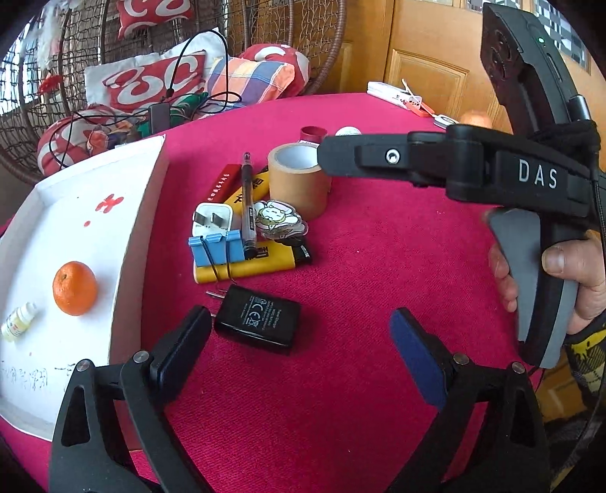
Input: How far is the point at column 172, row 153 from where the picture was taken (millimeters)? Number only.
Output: 270
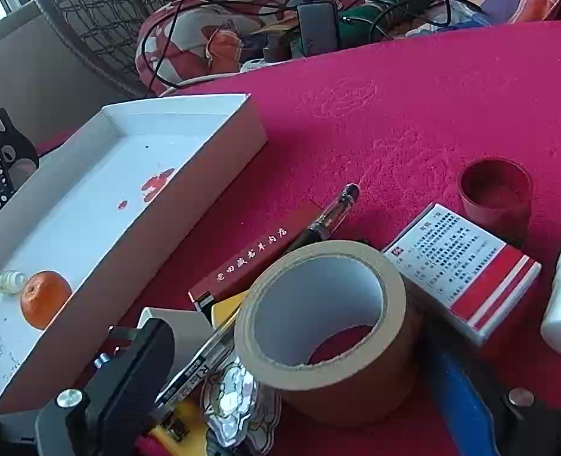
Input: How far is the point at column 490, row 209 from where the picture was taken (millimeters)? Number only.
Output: 108
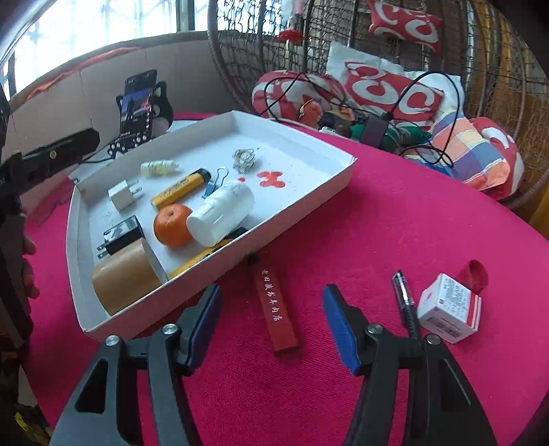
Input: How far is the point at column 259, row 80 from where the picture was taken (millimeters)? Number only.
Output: 426
